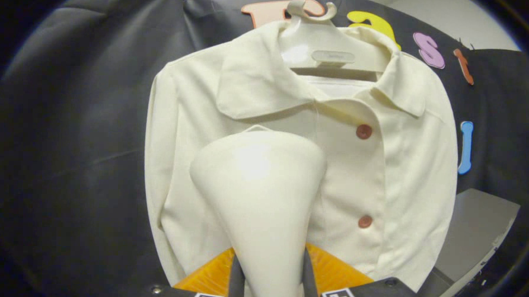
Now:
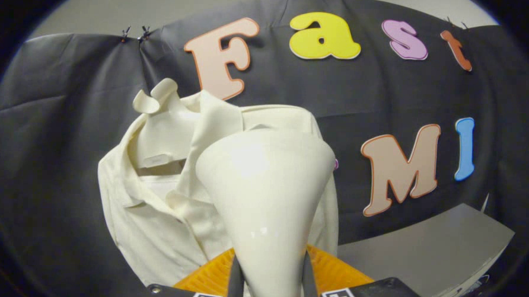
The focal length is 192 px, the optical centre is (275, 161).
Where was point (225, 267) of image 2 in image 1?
on the gripper
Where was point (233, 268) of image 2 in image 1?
on the gripper
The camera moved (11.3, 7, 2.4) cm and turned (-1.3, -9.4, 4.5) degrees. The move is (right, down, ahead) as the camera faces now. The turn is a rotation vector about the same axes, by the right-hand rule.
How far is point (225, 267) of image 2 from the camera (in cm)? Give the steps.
Same point in image 1: it moves with the camera, so can't triangulate
Depth: about 9.7 cm
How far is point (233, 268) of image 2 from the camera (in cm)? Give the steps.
Same point in image 1: it moves with the camera, so can't triangulate
Depth: about 9.6 cm
